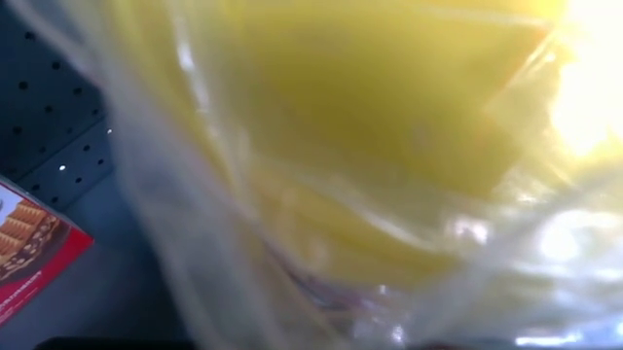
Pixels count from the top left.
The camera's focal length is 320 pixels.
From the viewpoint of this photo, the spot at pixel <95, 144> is 276 mm away.
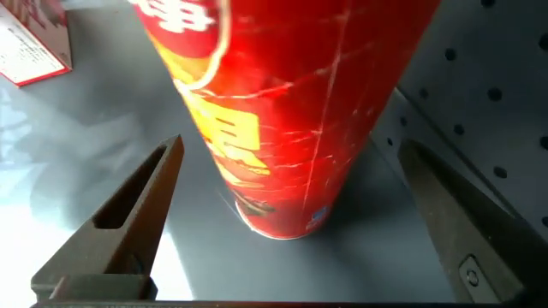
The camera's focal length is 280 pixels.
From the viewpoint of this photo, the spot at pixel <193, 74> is 64 mm away.
